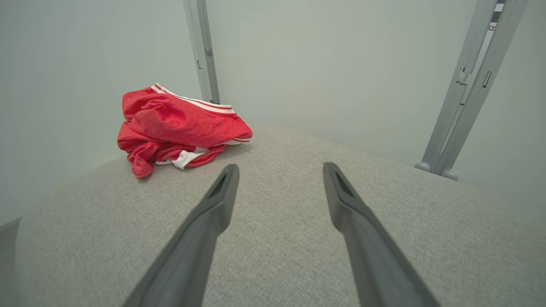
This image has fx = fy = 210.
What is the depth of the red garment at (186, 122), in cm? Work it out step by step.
Actual span ≈ 19.5 cm
Edges: (118, 137), (234, 113)
Span in the image = √((234 − 118)² + (137 − 113)²) = 118 px
Depth = focal length × actual span / span in the image = 210 × 19.5 / 118 = 34.7 cm
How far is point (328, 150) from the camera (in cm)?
40.5
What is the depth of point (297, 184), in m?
0.309
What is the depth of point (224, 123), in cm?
37.9
